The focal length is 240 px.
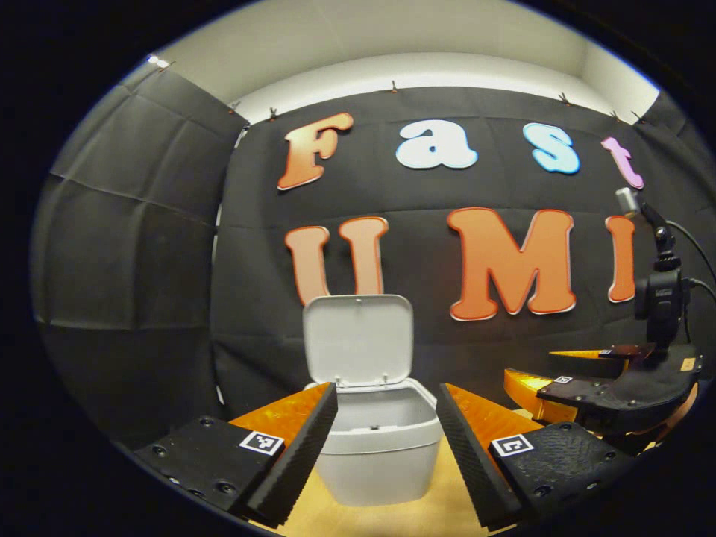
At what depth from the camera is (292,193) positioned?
0.775 metres

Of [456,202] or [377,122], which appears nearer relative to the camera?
[456,202]

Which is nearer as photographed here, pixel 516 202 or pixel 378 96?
pixel 516 202

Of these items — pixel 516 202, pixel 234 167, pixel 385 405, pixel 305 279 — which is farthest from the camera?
pixel 234 167

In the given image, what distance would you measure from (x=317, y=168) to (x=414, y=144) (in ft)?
1.133

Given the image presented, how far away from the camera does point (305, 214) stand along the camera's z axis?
746 millimetres

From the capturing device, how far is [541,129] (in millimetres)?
507

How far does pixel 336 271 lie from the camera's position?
0.685 metres

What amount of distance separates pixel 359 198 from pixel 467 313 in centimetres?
48.3

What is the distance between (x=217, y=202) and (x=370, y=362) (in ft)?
2.851

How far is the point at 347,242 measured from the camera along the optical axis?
681 millimetres

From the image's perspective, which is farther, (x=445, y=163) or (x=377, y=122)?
(x=377, y=122)

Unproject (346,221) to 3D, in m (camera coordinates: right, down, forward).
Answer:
(-0.036, -0.159, 0.692)

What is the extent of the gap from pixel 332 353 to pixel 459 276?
1.235 ft

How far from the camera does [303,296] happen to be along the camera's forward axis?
2.326ft

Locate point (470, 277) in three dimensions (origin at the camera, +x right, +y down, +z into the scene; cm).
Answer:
(28.6, 2.7, 55.7)

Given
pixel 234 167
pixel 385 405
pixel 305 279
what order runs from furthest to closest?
pixel 234 167 → pixel 305 279 → pixel 385 405

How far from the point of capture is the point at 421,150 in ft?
2.120

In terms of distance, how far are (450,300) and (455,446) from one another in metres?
0.532

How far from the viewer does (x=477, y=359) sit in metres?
0.546

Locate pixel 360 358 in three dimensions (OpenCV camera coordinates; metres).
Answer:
(0.002, 0.206, 0.453)

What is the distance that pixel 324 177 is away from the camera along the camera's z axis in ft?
2.450

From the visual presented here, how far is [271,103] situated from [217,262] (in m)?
1.077
